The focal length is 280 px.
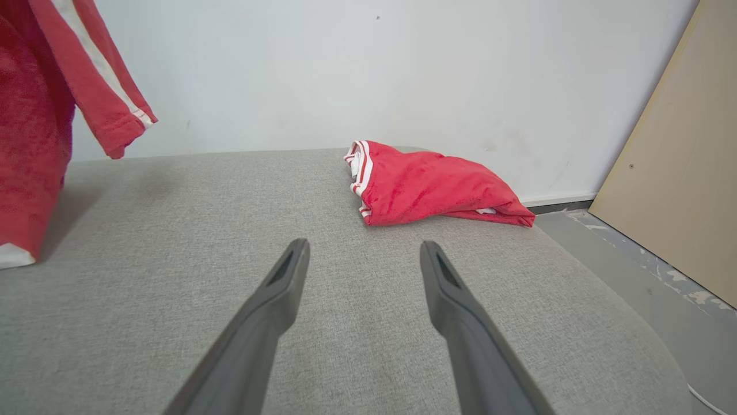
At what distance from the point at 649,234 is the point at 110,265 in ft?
4.154

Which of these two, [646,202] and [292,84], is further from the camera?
[646,202]

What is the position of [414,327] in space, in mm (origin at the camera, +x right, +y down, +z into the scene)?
(34, 86, 202)

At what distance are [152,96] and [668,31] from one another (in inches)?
51.19

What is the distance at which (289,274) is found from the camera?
8.9 centimetres

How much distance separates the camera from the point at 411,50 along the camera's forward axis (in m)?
0.601

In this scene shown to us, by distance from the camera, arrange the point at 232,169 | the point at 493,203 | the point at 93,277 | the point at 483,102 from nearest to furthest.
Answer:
1. the point at 93,277
2. the point at 493,203
3. the point at 232,169
4. the point at 483,102

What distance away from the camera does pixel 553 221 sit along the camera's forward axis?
38.26 inches

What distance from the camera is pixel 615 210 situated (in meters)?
0.951

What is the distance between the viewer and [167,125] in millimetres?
554

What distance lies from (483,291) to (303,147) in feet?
1.710

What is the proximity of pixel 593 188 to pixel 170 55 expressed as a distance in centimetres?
130.3

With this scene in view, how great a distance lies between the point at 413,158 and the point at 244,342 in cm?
29.9

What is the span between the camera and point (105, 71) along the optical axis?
0.219 meters

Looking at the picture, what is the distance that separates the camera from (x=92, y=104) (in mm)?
216

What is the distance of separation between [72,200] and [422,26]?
636mm

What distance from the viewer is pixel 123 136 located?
0.233 meters

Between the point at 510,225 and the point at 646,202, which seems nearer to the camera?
the point at 510,225

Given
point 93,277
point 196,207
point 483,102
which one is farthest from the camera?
point 483,102

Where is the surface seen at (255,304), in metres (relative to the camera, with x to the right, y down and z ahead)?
(-0.031, 0.027, 0.077)

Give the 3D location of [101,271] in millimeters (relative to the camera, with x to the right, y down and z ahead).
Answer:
(-199, 48, 205)

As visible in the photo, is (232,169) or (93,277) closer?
(93,277)

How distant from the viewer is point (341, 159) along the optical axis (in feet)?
1.408
